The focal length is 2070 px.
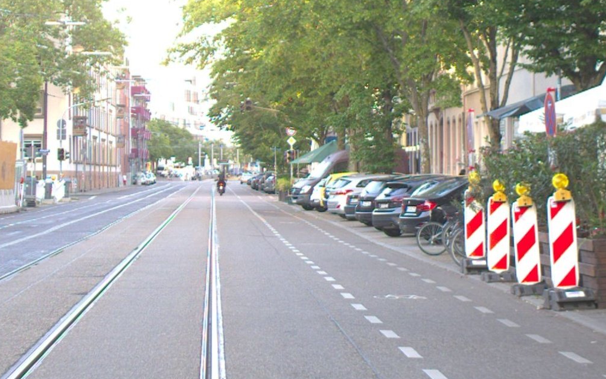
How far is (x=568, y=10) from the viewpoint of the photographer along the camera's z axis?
33.0 m

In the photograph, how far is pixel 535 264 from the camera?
26.0 m

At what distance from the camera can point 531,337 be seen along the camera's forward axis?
65.6 feet

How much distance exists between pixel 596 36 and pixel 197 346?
1598 centimetres

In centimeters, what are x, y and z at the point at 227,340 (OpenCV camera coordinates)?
(-70, 140, 1935)

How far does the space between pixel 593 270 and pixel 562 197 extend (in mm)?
2724

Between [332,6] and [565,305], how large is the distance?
3289 cm

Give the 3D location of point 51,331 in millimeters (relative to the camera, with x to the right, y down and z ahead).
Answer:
(-2410, 1348, 19703)

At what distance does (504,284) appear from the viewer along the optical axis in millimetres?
28618

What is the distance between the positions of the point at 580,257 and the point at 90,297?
587cm

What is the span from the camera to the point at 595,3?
107 ft

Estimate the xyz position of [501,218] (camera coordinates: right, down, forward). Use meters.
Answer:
(3.04, 0.44, 31.85)

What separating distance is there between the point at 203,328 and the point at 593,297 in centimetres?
541

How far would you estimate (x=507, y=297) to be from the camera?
84.8 feet

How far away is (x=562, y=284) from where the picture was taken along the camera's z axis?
1039 inches

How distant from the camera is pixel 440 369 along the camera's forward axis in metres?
16.3

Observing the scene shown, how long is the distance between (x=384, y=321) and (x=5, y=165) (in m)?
58.6

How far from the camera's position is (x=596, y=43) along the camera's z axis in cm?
3257
